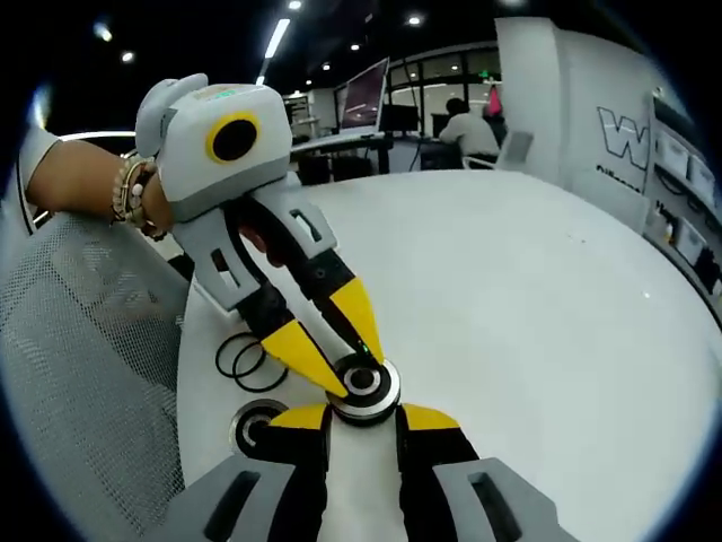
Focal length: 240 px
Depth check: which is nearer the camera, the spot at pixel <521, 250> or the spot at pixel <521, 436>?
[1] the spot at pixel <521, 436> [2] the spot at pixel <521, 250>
1

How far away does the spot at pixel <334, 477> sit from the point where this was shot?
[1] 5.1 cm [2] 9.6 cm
2

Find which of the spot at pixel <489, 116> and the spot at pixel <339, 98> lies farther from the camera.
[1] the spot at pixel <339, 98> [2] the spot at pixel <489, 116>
1

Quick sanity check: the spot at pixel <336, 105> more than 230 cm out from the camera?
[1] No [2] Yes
2

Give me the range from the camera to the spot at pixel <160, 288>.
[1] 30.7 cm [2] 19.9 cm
2

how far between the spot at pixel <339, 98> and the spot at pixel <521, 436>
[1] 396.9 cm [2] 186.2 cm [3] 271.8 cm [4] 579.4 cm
4

